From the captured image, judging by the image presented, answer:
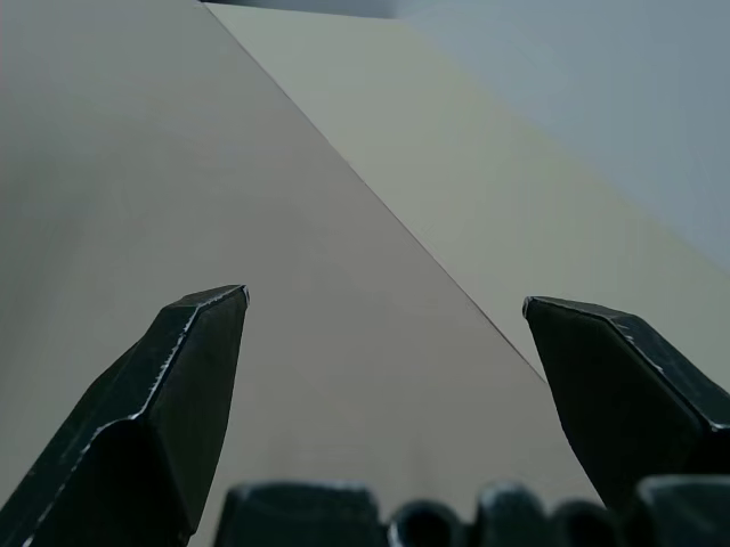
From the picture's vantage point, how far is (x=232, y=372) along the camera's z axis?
9.0 cm

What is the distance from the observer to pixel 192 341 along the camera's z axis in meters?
0.069

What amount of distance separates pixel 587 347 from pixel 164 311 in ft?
0.238

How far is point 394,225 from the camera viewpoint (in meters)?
0.361

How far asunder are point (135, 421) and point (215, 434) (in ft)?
0.077

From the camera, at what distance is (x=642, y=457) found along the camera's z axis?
6.6 centimetres

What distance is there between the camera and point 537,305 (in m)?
0.098

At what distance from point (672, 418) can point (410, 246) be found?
11.37 inches

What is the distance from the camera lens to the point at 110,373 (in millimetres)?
63

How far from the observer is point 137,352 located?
65 mm

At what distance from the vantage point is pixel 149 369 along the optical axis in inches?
2.44

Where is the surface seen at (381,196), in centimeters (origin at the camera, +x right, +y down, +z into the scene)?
(2.0, -6.5, 38.5)

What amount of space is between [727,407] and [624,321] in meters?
0.018

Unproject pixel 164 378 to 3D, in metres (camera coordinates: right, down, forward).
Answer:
(-0.026, 0.014, 0.061)

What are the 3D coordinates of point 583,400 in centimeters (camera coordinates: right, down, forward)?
(4.0, 2.3, 7.9)

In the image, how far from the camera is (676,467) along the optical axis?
0.198 feet
